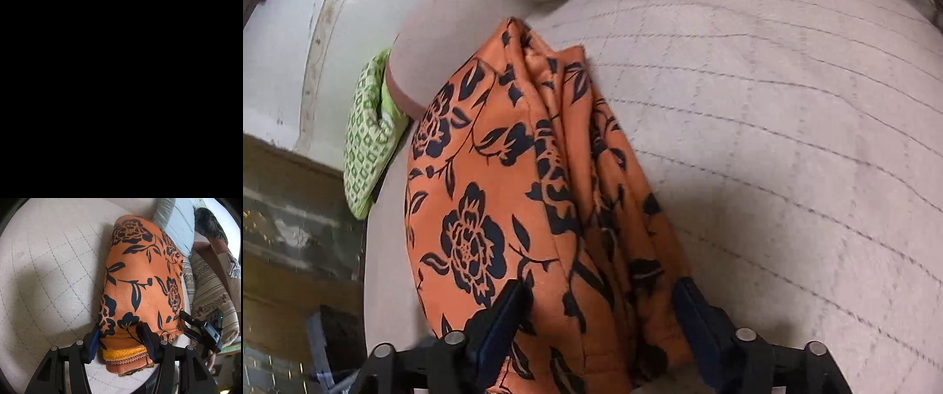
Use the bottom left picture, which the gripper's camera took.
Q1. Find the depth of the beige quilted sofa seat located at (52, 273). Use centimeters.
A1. 9.4 centimeters

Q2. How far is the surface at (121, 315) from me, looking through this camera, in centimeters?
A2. 10.3 centimeters

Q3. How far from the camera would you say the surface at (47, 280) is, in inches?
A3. 3.5 inches

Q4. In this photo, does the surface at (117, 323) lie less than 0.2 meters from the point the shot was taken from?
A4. yes

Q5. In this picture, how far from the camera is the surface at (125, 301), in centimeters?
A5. 10.4 centimeters

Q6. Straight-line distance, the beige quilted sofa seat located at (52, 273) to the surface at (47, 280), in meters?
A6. 0.012 meters

